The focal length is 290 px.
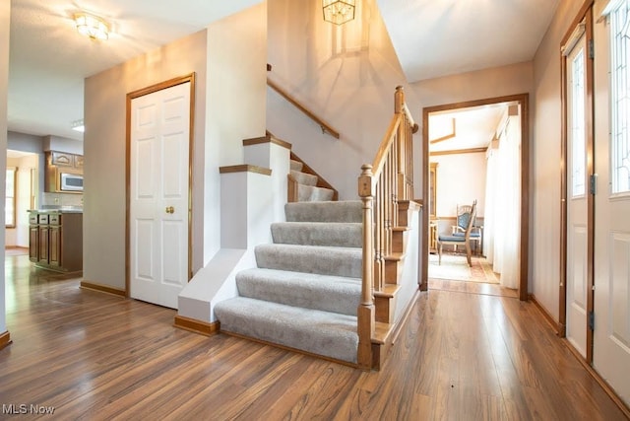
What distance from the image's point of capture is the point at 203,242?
2447 mm

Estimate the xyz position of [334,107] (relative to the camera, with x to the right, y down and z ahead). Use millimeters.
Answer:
(254, -1354, 3867)

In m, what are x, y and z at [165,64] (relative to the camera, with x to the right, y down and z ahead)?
(-1.39, -1.36, 2.72)

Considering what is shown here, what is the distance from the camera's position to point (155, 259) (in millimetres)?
2766

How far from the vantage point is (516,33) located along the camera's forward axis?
97.9 inches

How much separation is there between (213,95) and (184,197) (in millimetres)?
920

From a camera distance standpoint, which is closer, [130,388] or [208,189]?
[130,388]

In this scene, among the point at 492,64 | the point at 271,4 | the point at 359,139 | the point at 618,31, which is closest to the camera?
the point at 618,31

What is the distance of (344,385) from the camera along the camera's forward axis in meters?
1.50

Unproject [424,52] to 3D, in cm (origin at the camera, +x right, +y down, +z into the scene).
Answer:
(105, -151, 280)

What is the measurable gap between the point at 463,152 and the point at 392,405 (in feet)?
21.9

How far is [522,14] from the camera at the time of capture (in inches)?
89.0

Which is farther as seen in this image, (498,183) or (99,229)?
(498,183)

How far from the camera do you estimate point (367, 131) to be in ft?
12.0

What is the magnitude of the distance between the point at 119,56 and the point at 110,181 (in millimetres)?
1276

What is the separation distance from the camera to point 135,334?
209 centimetres

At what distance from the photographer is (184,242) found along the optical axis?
101 inches

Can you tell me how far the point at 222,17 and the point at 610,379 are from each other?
11.1 feet

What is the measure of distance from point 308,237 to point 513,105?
9.58 feet

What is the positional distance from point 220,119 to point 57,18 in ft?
4.78

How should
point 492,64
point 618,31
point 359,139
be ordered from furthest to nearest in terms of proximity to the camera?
point 359,139 → point 492,64 → point 618,31

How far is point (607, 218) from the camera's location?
4.91 feet

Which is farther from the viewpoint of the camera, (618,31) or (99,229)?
(99,229)
